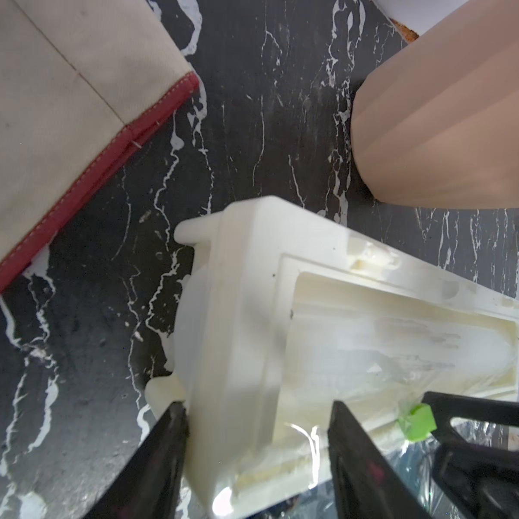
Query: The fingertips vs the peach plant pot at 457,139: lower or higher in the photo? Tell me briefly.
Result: The fingertips are lower in the photo.
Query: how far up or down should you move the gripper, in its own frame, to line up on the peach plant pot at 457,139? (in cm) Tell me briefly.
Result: Move the gripper 6.8 cm up.
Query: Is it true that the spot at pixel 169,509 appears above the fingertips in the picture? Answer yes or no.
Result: No.
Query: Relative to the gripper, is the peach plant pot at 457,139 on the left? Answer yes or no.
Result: no
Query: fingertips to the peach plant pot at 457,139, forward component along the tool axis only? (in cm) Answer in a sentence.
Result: The gripper's remaining advance to be level with the peach plant pot at 457,139 is 11.5 cm.
